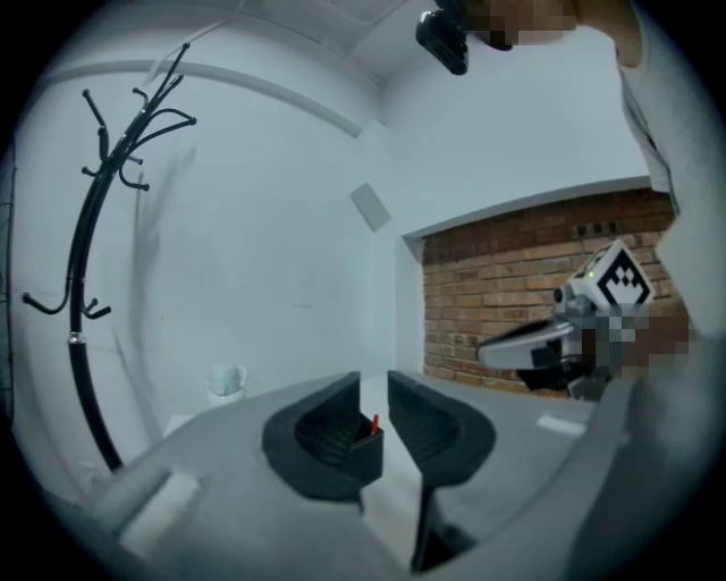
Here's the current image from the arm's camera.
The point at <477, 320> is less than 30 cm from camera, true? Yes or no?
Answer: No
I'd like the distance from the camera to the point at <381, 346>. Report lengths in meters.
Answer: The camera is 0.767 m from the point at <381, 346>.
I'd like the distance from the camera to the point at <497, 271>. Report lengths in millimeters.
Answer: 587 mm or so.
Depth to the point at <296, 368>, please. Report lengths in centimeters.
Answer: Approximately 57.3 cm.
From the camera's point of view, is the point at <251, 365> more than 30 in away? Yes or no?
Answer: No
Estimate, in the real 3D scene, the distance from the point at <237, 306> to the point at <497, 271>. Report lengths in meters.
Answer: Straight line: 0.947 m.
